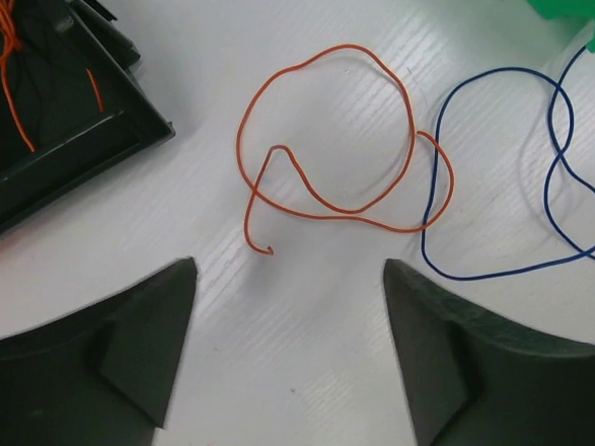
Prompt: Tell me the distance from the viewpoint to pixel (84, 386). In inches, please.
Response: Roughly 3.0 in.

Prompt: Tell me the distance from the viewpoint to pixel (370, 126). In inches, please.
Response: Roughly 8.6 in.

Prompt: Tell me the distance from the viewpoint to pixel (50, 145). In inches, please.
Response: Roughly 7.2 in.

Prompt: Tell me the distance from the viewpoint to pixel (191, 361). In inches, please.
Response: Roughly 9.3 in.

